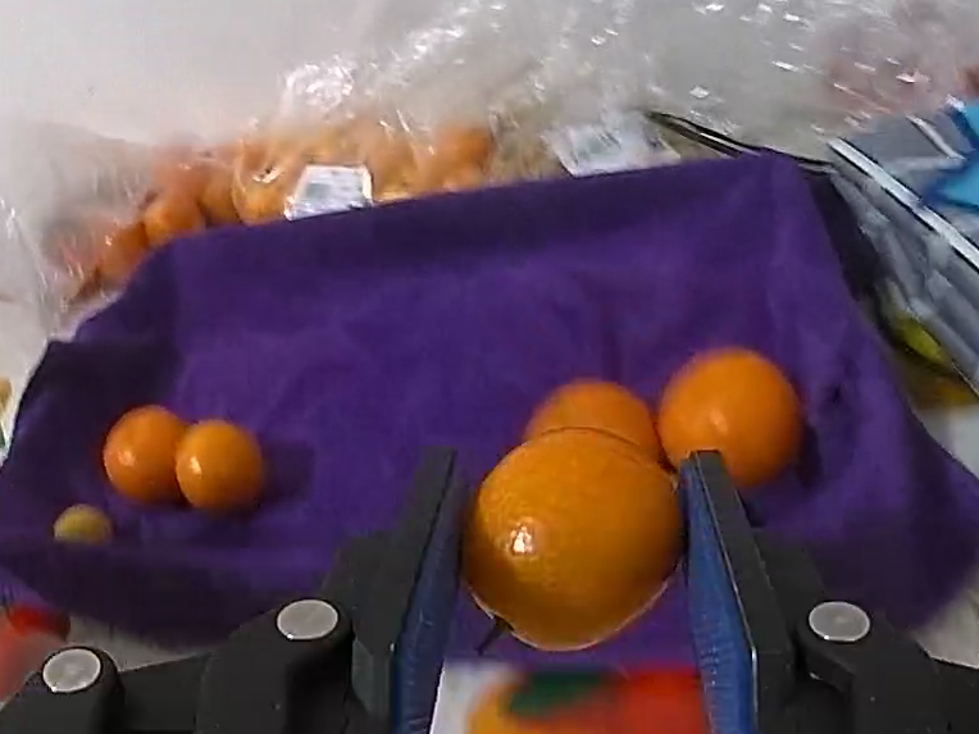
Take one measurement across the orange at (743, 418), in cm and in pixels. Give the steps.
Actual size: about 4.3 cm
Edges: (666, 390), (800, 439)
Size in the image = sqrt((800 - 666)^2 + (439 - 390)^2) = 143 px
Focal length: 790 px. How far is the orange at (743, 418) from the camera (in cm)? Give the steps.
Distance = focal length * actual size / size in the image = 790 * 4.3 / 143 = 23.8 cm
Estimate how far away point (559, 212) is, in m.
0.361
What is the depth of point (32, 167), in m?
0.361
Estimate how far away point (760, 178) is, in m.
0.334
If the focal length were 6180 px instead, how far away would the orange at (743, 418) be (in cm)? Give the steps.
Distance = focal length * actual size / size in the image = 6180 * 4.3 / 143 = 185.8 cm
